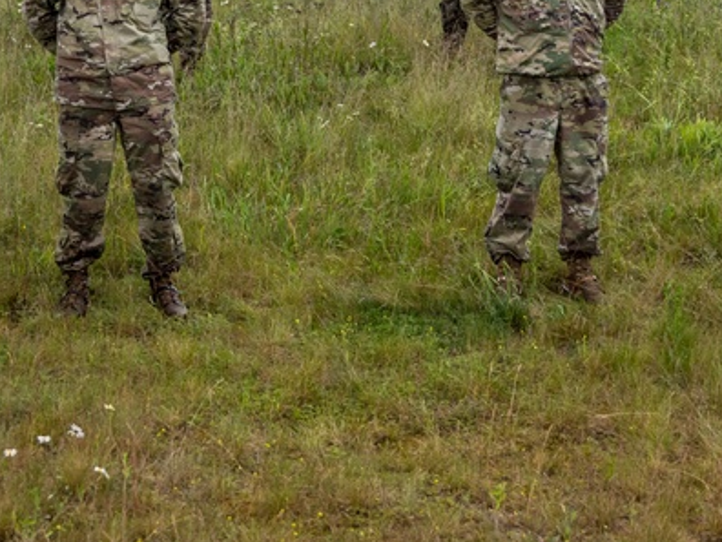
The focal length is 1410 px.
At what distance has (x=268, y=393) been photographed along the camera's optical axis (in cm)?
631

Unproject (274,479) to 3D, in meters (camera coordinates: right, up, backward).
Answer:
(-0.33, -0.78, -5.42)

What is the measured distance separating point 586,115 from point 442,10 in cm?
408

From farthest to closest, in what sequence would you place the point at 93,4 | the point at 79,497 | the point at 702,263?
the point at 702,263, the point at 93,4, the point at 79,497

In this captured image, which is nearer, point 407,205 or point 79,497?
point 79,497

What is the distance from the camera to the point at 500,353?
6.73m

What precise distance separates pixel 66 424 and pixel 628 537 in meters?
2.29

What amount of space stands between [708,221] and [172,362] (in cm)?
353

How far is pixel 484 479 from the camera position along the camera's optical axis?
553cm

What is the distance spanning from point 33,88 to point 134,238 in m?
2.83

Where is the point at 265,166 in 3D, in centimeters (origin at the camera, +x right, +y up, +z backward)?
(-62, 67, -902)

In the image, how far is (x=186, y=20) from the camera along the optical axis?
23.2ft

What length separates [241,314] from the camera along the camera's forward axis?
7348mm

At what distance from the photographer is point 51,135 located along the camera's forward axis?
377 inches

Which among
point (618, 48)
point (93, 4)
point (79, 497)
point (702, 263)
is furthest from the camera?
point (618, 48)

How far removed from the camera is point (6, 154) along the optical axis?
9.03m

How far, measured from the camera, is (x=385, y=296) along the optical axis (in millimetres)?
7501

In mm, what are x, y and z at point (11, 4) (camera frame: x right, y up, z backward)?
(-2927, 2228, -11631)

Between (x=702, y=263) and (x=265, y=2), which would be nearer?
(x=702, y=263)

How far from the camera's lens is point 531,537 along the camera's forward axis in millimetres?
5093

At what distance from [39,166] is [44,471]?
13.1 ft

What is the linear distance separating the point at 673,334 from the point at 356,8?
5459 mm

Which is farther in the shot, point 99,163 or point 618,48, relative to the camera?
point 618,48
